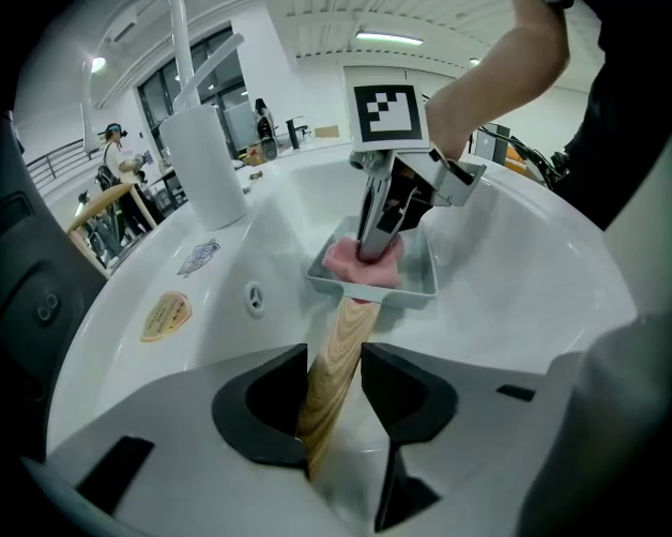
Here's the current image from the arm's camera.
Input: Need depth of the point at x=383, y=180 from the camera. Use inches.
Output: 5.2
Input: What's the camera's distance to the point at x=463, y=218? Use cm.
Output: 22.3
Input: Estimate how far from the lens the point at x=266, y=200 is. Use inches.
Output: 6.9
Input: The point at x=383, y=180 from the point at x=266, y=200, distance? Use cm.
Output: 13.5
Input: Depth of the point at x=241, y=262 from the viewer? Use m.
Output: 0.110
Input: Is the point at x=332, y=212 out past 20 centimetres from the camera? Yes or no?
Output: Yes.
